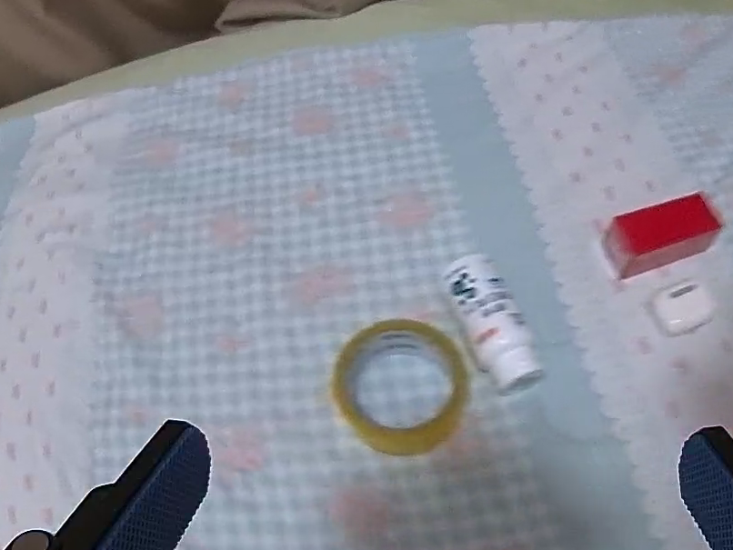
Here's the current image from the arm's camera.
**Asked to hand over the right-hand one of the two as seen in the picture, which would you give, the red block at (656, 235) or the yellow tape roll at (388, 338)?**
the red block

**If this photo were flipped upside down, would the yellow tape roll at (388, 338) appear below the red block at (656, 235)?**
no

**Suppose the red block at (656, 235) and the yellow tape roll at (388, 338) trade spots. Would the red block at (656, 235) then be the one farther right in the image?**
no

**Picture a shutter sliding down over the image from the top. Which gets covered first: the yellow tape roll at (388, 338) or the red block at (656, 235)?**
the red block

